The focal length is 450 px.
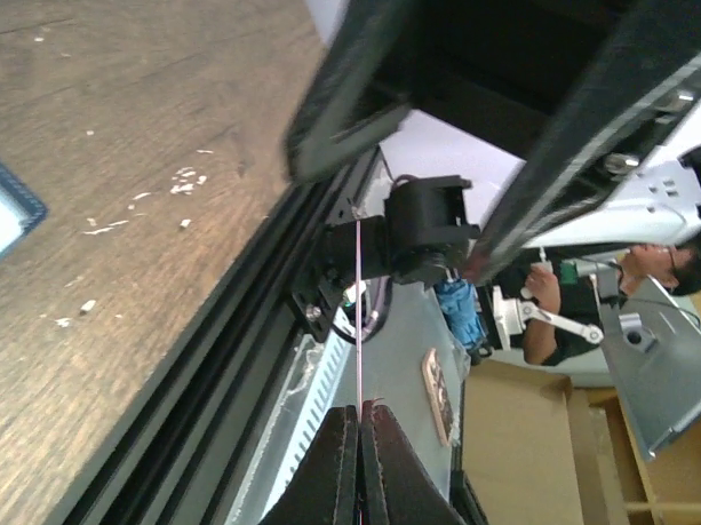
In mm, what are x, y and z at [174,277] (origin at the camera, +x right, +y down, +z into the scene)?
(-112, 10, 287)

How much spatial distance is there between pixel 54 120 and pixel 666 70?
0.866 feet

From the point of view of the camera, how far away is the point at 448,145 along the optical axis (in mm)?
699

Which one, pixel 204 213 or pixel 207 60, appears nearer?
pixel 204 213

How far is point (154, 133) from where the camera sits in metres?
0.296

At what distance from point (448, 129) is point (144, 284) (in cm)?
54.5

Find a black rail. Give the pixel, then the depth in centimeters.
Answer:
(205,370), 30.0 centimeters

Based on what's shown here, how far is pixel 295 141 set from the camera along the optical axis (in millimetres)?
102

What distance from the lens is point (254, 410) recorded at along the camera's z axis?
0.330m

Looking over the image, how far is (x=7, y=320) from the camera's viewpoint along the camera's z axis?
7.67 inches

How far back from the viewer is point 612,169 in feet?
0.408

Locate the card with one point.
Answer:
[360,323]

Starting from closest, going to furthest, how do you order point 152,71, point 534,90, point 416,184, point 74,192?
point 534,90 < point 74,192 < point 152,71 < point 416,184

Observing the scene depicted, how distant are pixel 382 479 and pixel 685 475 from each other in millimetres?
3419

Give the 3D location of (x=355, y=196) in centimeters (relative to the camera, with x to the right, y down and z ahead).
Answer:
(0.6, -8.4, 57.3)

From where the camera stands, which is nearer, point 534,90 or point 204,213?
point 534,90

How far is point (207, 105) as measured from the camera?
13.81 inches

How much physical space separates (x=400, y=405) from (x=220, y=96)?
16.74 inches

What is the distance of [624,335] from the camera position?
0.885 metres
